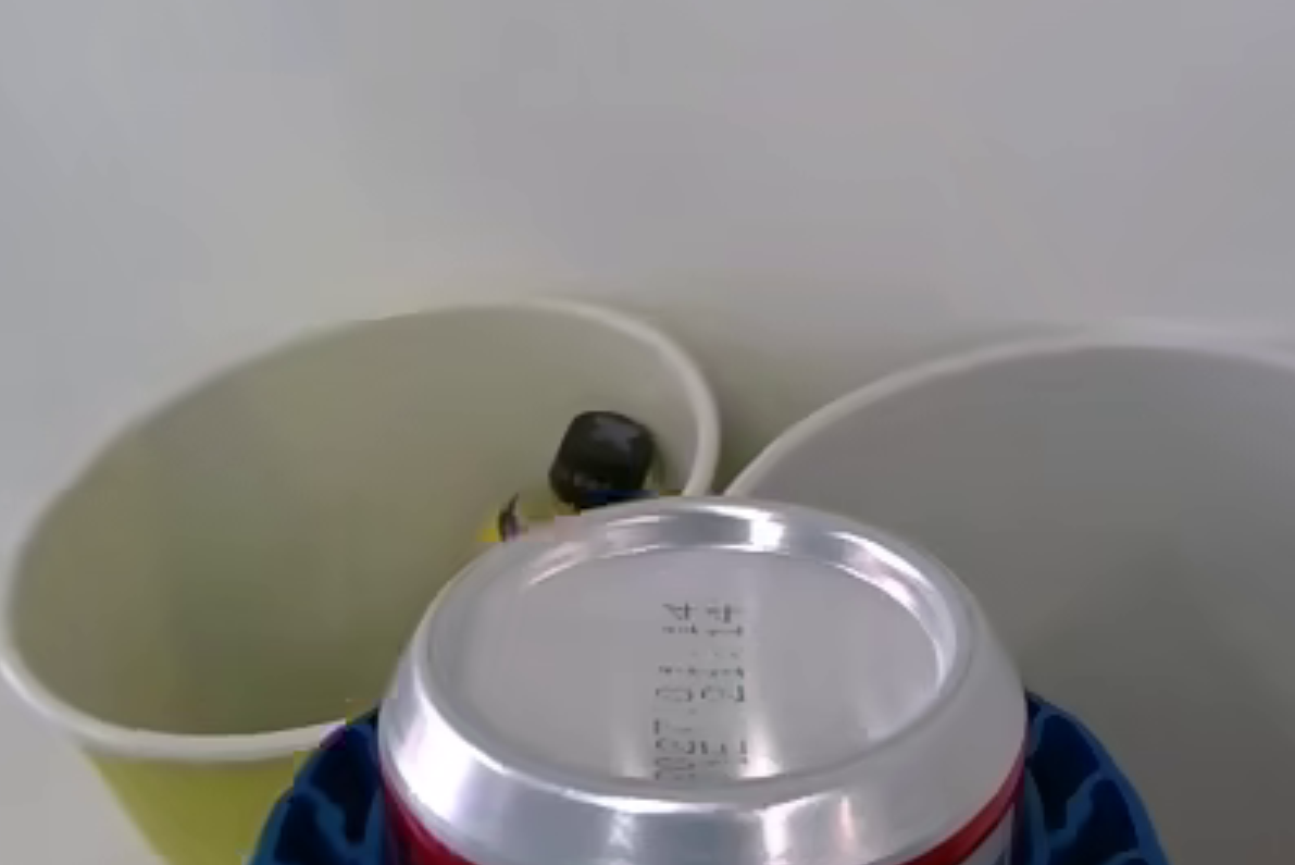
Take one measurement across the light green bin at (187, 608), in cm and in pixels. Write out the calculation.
Real span ~ 19.7 cm
Edge pixels: (85, 753), (587, 305)
Span in the image = sqrt((587 - 85)**2 + (753 - 305)**2) = 673 px
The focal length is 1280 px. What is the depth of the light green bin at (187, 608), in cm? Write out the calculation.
Depth = focal length * real span / span in the image = 1280 * 19.7 / 673 = 37.5 cm
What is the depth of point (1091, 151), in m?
0.350
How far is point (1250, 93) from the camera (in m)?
0.329
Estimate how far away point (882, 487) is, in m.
0.358
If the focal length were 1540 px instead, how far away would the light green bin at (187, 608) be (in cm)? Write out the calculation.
Depth = focal length * real span / span in the image = 1540 * 19.7 / 673 = 45.1 cm
